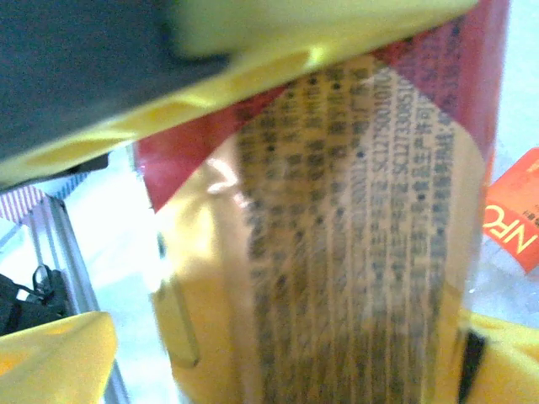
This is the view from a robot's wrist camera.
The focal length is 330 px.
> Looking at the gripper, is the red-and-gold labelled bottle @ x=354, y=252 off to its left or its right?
Right.
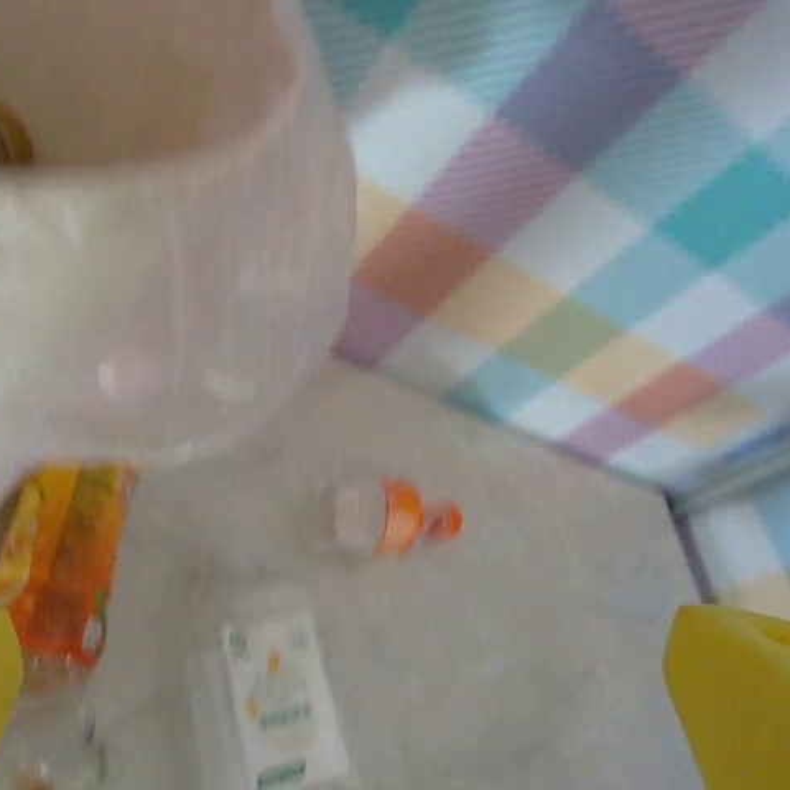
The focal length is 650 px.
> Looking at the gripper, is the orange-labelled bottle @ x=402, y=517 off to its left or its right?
Right.
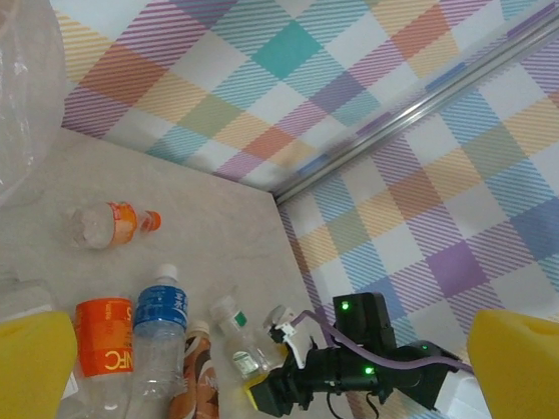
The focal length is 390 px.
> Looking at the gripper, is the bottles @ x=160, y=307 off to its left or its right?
Left.
